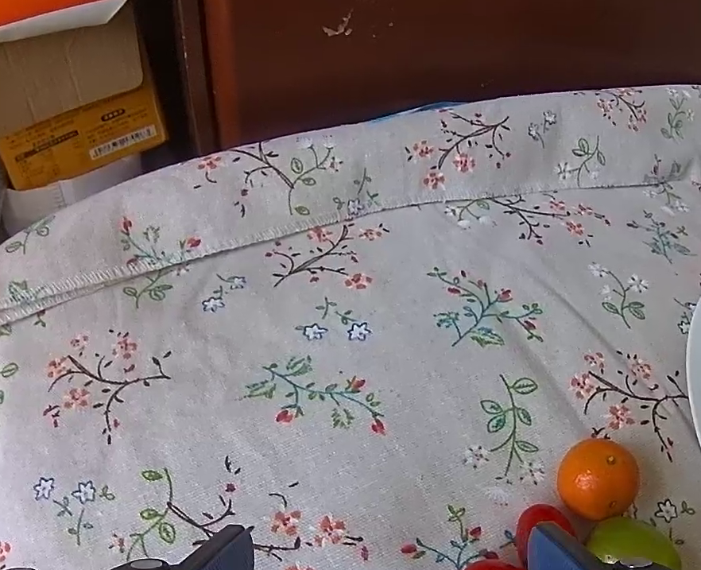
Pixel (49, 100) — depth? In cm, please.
36 cm.
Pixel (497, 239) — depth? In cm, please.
29 cm.
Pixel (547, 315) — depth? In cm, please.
25 cm.
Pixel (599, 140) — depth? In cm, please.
33 cm.
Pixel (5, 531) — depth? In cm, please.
19 cm.
